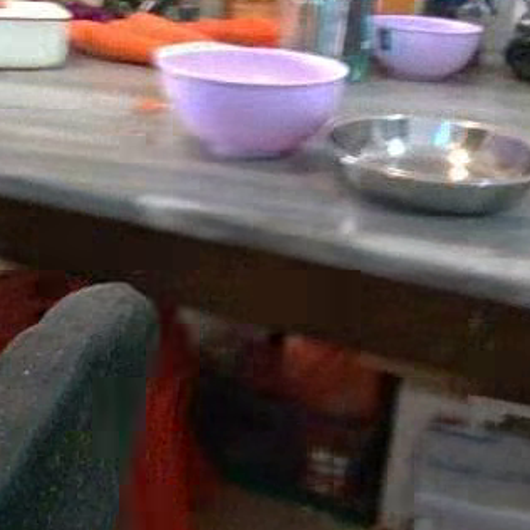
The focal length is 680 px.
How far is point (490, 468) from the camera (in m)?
0.860
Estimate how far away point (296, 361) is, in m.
1.056
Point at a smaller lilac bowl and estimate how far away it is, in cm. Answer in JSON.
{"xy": [425, 46], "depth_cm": 77.8}
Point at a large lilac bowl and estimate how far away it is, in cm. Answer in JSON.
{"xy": [254, 96], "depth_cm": 44.6}
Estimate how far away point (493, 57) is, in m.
0.921
